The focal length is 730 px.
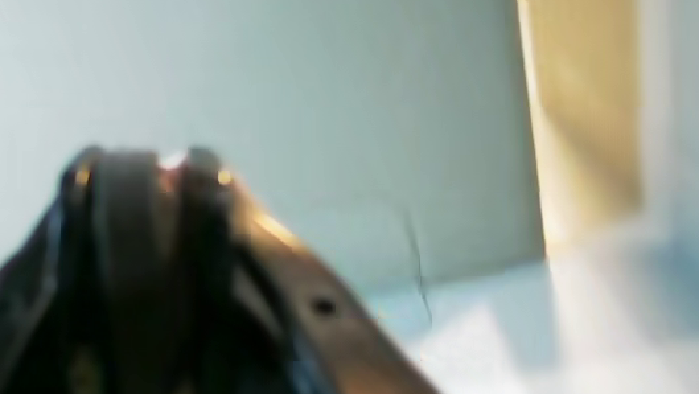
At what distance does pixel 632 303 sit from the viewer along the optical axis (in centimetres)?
59.5

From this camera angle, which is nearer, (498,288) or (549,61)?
(498,288)

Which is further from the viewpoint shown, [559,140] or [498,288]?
[559,140]

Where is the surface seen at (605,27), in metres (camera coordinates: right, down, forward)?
(0.190, -0.130, 0.640)

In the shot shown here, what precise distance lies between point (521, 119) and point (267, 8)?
0.678ft

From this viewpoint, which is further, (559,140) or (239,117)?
(559,140)

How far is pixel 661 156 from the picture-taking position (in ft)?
2.00

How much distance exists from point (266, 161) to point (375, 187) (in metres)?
0.09

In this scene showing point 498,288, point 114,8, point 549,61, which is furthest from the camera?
point 549,61

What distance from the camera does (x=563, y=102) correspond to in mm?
797

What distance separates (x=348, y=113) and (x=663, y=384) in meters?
0.27

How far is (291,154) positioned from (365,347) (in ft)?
1.61

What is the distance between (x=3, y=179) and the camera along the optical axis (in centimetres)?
53.7

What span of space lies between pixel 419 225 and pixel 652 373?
0.19 metres

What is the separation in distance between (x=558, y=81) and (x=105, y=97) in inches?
18.43

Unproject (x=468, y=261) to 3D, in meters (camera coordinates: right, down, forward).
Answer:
(0.092, 0.054, 0.639)

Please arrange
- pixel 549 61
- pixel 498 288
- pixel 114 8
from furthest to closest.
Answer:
pixel 549 61 > pixel 498 288 > pixel 114 8

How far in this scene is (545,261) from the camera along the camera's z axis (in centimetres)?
65.9

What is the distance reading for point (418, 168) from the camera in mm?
589

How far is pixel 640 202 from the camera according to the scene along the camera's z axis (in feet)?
2.23

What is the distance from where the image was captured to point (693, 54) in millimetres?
519

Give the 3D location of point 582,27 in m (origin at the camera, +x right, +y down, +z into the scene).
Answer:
(0.187, -0.142, 0.691)

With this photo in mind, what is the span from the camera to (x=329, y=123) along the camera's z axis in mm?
559
